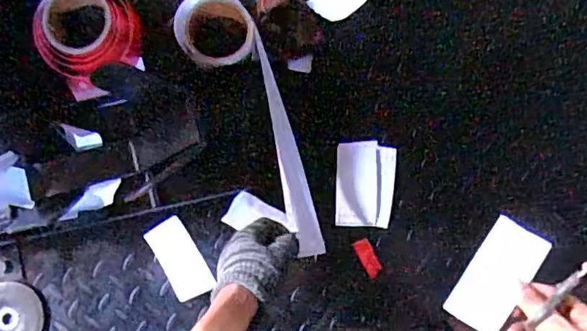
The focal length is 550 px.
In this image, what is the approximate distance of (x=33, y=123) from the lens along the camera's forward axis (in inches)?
28.58

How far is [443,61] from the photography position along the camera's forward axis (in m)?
0.839

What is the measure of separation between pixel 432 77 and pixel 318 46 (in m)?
0.198

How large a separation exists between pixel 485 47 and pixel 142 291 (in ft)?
2.020

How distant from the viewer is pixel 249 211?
0.704m

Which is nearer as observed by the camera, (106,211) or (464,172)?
(106,211)

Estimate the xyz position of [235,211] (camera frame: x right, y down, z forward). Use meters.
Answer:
(-0.076, 0.060, 0.710)

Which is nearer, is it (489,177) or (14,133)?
(14,133)

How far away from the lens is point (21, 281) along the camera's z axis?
722 millimetres

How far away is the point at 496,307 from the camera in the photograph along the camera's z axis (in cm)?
53.3

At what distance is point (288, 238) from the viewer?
23.84 inches

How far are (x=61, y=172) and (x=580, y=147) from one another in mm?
786

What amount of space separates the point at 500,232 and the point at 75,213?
0.521m

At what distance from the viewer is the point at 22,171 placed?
71.6 cm

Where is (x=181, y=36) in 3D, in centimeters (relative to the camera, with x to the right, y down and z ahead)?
(-14.3, -16.4, 69.3)

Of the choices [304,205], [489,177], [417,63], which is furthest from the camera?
[489,177]

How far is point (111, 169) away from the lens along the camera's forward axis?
0.716 metres

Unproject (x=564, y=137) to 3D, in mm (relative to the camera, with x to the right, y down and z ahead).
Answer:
(433, -45, 891)

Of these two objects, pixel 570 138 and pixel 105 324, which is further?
pixel 570 138

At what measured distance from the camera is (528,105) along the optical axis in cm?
88.8

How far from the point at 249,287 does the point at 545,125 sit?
0.606m

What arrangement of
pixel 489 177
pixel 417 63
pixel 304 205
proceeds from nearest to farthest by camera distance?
pixel 304 205 → pixel 417 63 → pixel 489 177

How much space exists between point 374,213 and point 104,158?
0.362m
